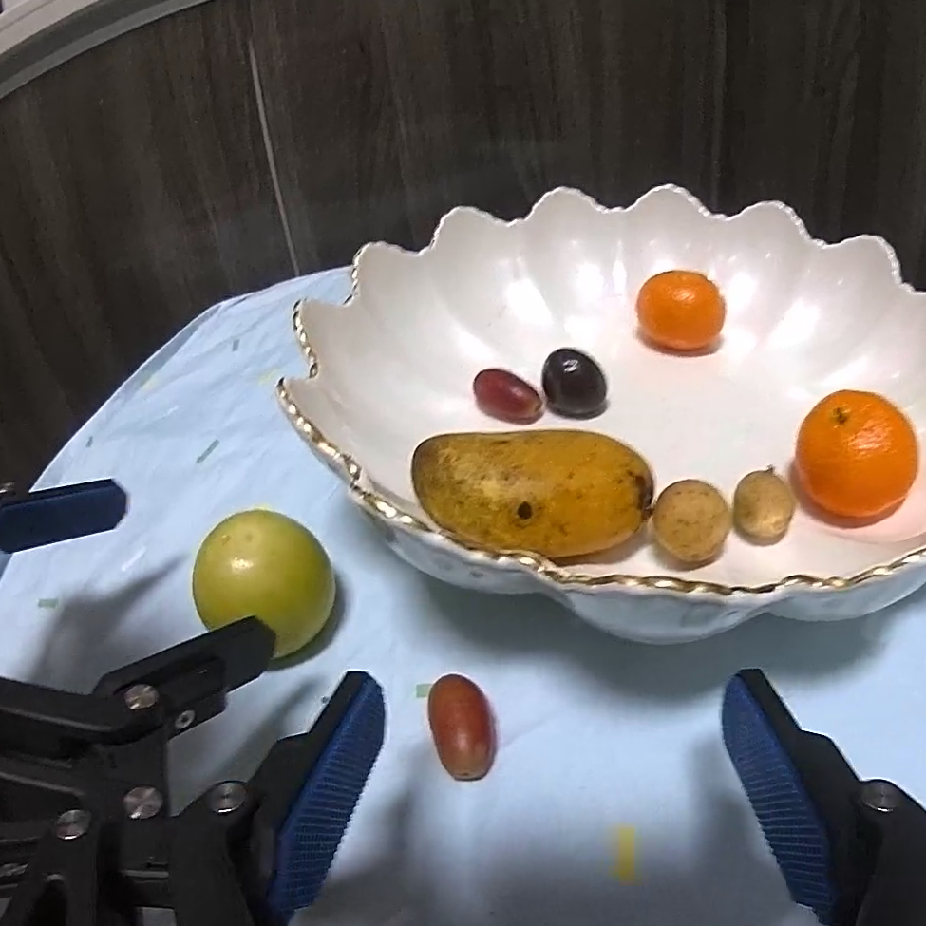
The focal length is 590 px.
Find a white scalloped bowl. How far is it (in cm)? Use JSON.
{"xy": [732, 617], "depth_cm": 11.9}
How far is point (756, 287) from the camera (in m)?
0.282
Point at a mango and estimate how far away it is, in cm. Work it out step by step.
Pixel: (533, 493)
Opposite edges: (417, 497), (650, 497)
Size in pixels = 650 - 417 = 233 px
True size: about 6.9 cm
Depth = focal length * true size / size in pixels = 590 * 6.9 / 233 = 17.5 cm
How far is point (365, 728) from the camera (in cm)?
10.2
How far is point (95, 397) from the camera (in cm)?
41.9
